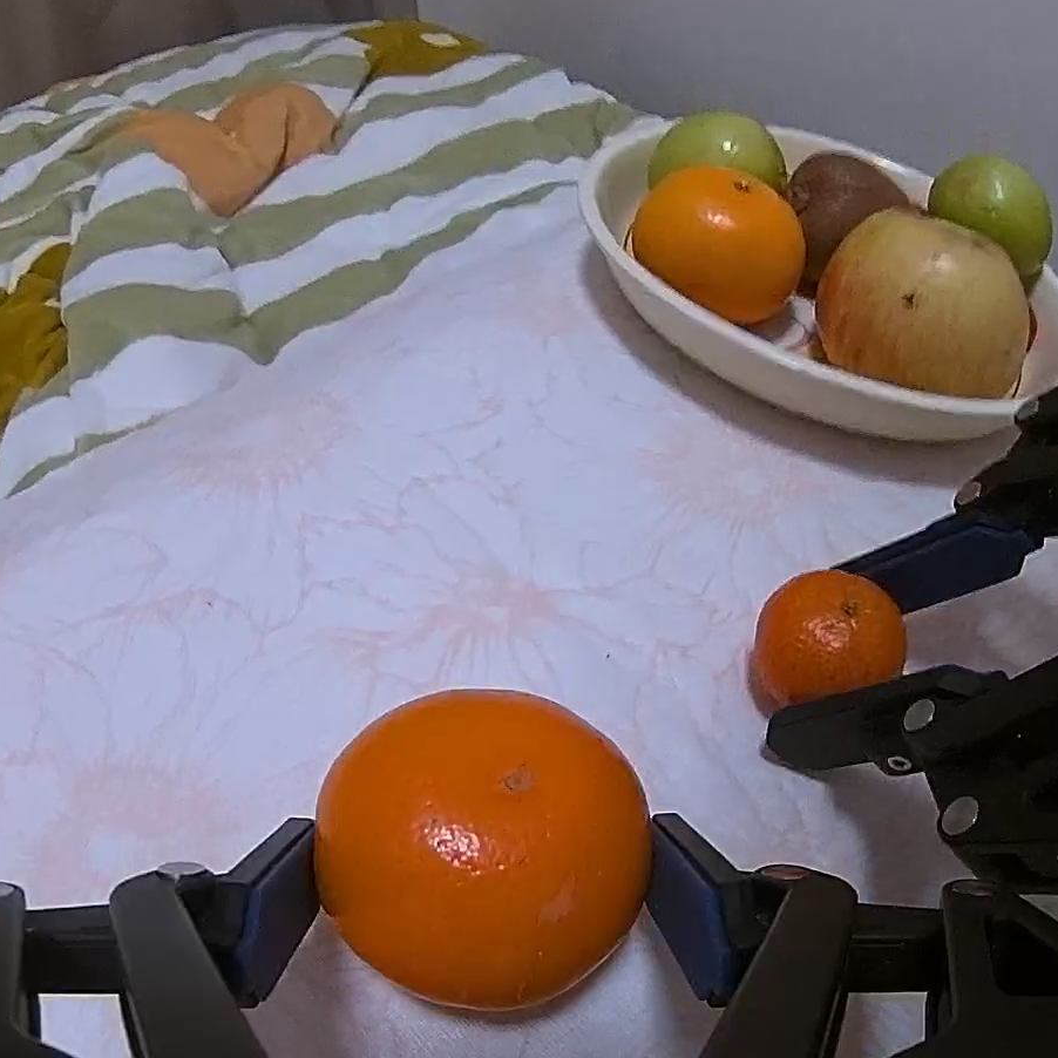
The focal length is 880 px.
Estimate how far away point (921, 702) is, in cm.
14.7
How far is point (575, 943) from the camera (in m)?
0.128
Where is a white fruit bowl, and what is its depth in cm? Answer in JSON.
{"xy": [767, 361], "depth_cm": 23.1}
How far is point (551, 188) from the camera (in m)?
0.672
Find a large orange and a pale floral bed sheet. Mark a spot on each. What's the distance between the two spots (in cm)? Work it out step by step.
Large orange: at (481, 827), depth ~ 12.7 cm
Pale floral bed sheet: at (481, 477), depth ~ 24.3 cm
Gap across the image ~ 7.2 cm
Depth gap = 24.3 - 12.7 = 11.6 cm
Distance = sqrt(gap across the image**2 + depth gap**2) = sqrt(7.2**2 + 11.6**2) = 13.7 cm
